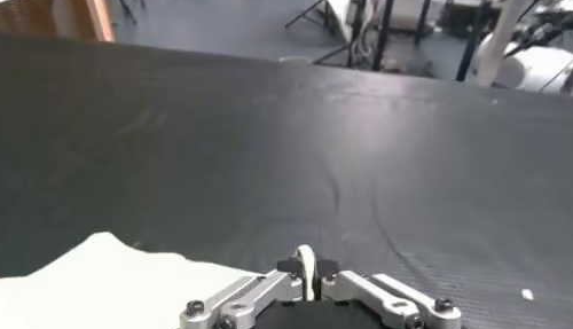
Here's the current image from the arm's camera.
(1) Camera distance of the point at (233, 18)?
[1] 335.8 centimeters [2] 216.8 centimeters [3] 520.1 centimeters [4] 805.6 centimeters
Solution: [1]
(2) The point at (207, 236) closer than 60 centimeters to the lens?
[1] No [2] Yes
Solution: [2]
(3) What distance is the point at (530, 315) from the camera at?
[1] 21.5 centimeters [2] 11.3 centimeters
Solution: [1]
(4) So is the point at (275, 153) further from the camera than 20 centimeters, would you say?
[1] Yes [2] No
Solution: [1]
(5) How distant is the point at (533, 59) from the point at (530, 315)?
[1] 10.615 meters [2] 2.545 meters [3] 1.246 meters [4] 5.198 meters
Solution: [2]
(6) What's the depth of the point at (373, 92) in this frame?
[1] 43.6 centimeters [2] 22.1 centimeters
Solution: [1]
